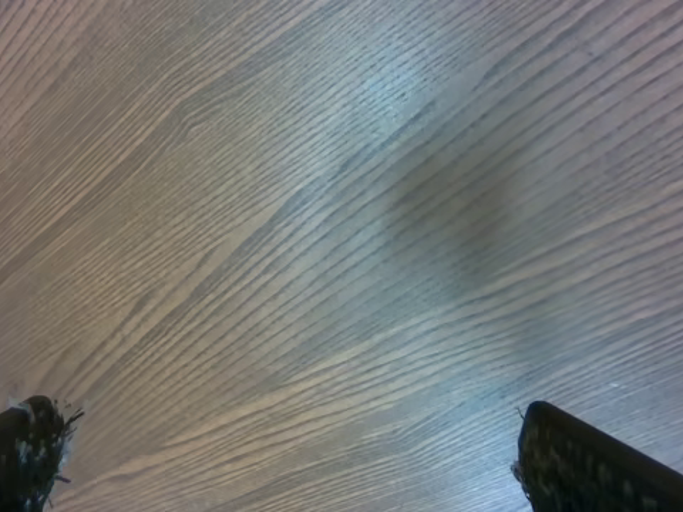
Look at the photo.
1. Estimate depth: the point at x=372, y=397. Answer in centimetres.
About 35.6 cm
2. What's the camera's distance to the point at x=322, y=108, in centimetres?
About 31.3 cm
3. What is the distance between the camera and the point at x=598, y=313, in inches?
About 12.5 in
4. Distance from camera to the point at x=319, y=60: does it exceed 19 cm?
Yep
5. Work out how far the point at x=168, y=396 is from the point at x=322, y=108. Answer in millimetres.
About 270 mm
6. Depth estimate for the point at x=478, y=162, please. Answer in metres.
About 0.306 m
